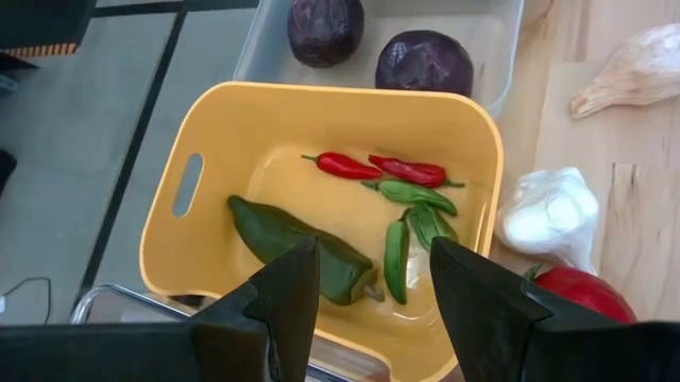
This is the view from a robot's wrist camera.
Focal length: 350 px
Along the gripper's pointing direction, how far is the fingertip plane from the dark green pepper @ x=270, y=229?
130 mm
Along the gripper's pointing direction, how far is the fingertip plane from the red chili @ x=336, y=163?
159 mm
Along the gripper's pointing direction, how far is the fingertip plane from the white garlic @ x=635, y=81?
114 mm
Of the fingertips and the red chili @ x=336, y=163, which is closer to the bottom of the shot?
the fingertips
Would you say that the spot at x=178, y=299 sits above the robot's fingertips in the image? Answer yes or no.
no
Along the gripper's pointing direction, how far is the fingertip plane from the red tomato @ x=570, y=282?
42 mm
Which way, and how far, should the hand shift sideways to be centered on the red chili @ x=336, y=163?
left by 16 mm
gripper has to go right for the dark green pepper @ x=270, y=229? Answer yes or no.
no
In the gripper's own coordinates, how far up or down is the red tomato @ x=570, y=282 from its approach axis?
down by 39 mm
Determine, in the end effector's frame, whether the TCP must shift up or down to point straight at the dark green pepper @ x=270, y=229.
down
